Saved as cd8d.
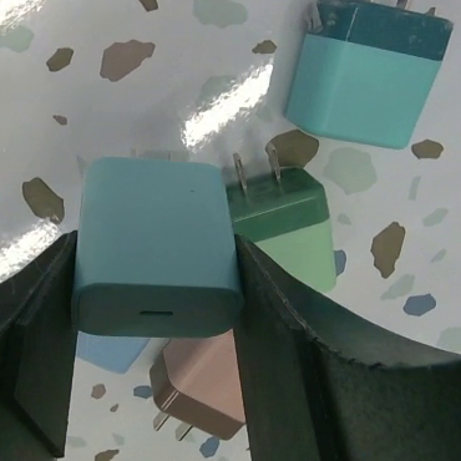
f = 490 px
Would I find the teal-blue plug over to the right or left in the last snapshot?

left

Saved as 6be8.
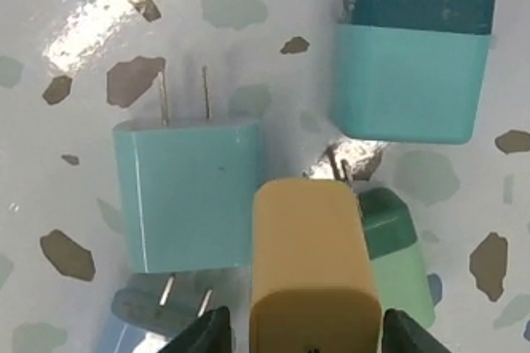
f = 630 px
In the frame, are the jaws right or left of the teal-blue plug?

left

